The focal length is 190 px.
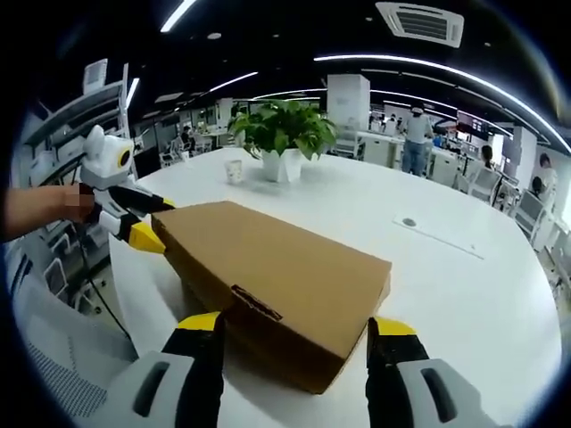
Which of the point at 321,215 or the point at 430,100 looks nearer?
the point at 321,215

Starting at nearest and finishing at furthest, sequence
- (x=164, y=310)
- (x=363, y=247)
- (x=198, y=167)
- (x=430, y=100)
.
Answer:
(x=164, y=310) → (x=363, y=247) → (x=198, y=167) → (x=430, y=100)

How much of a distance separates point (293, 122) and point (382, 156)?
9.085 feet

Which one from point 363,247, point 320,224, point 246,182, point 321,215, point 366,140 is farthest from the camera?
point 366,140

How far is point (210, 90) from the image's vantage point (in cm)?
457.5

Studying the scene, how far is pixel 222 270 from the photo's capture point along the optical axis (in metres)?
0.12

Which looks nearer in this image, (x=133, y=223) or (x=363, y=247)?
(x=133, y=223)

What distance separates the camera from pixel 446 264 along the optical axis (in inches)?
11.84

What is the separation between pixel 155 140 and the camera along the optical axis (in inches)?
173.98

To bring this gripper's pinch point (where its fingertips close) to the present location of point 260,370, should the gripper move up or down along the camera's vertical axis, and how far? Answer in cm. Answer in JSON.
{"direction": "down", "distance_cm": 11.2}

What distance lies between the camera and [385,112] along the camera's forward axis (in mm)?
4937

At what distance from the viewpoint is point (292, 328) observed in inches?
3.34

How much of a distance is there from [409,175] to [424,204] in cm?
38.7

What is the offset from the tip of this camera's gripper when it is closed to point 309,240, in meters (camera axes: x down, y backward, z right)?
(-0.045, -0.050, 0.003)

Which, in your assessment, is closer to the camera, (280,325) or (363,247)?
(280,325)

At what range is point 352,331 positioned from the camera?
0.287 ft

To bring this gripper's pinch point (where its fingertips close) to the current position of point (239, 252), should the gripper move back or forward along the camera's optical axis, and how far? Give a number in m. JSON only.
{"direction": "forward", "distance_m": 0.020}

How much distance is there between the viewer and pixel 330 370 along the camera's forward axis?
7.4cm

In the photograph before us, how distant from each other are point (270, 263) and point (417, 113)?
2.84 m

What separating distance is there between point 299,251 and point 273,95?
23.235 ft

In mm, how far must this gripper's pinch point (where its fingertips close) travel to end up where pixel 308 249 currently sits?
50

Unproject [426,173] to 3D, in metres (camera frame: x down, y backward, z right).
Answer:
(-0.901, -2.404, 2.121)

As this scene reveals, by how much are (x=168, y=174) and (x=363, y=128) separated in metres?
5.29

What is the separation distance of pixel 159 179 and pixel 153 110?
241.18 inches

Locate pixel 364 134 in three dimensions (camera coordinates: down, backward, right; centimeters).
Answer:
(-164.5, -280.3, 121.2)

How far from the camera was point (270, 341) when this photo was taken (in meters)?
0.09

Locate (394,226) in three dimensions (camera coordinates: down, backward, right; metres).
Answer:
(-0.006, -0.424, 0.251)
